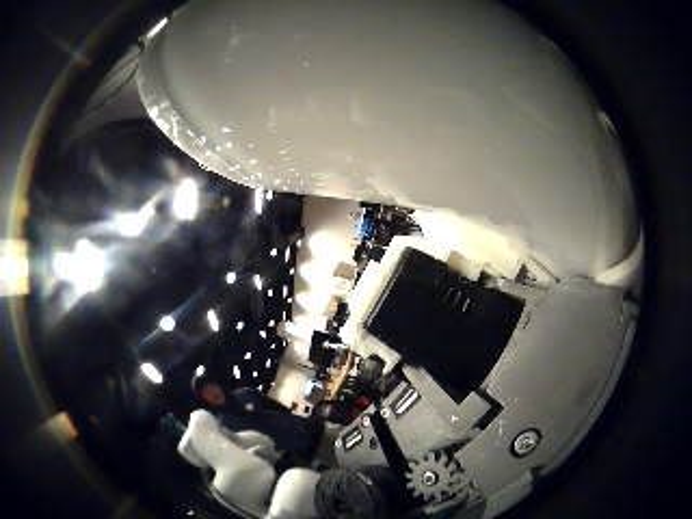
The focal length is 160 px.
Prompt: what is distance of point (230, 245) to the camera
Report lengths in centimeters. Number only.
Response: 328

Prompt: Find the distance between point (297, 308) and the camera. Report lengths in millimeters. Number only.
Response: 6765

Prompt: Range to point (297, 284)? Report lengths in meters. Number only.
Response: 6.70

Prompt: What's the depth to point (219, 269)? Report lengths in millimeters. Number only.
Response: 3075

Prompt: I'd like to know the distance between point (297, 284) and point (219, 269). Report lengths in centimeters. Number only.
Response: 382

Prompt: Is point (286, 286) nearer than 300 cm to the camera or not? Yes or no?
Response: No

